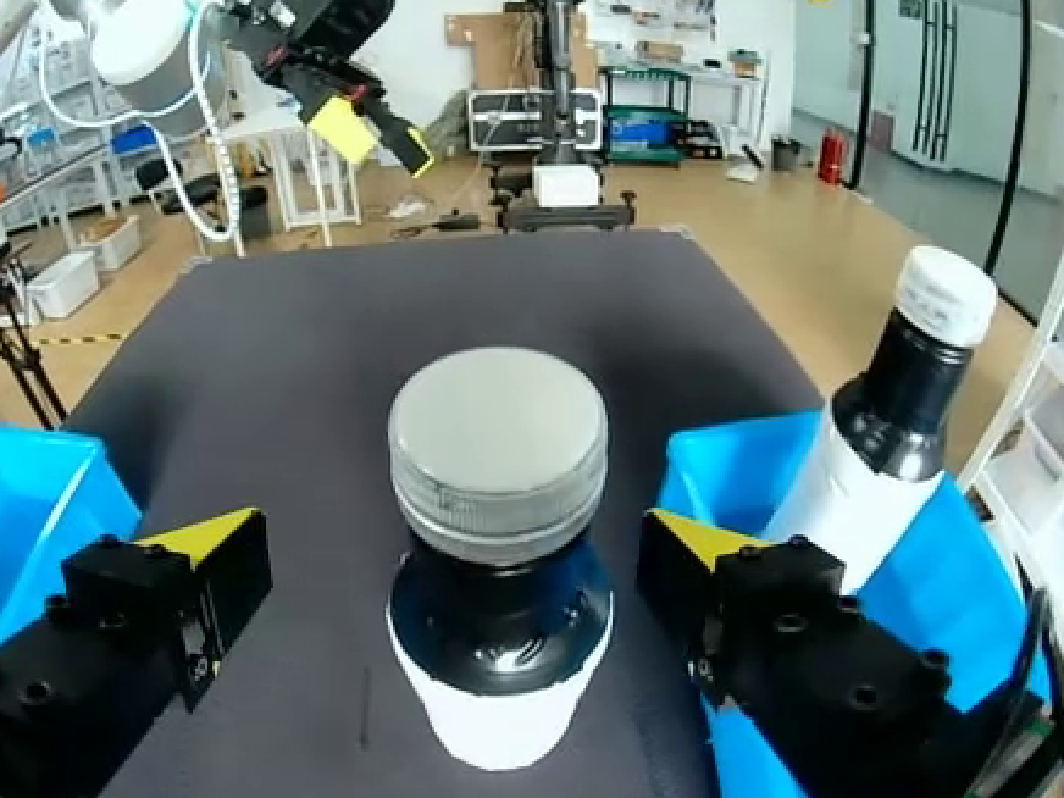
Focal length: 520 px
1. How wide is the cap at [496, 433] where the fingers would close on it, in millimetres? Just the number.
36
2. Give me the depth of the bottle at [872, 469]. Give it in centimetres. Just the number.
14.2
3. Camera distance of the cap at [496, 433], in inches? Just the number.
3.3
